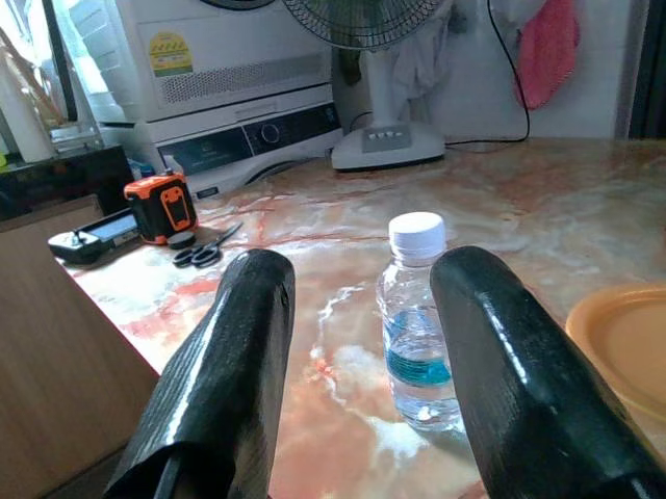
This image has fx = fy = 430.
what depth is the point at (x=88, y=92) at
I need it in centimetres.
124.4 cm.
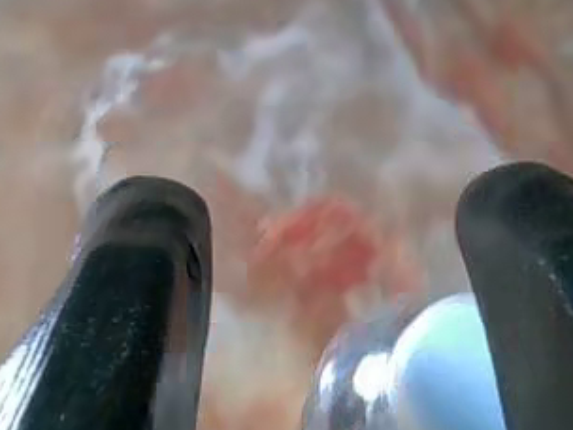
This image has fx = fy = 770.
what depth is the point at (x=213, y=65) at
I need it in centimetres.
31.2 cm.
